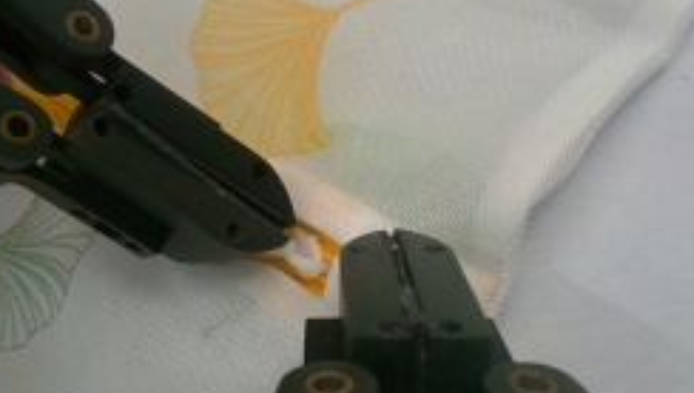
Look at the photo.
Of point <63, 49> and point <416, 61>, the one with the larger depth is point <416, 61>.
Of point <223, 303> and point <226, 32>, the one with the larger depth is point <226, 32>.
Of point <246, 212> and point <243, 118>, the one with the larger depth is point <243, 118>.
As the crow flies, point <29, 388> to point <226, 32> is nine centimetres.
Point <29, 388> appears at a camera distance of thirteen centimetres.
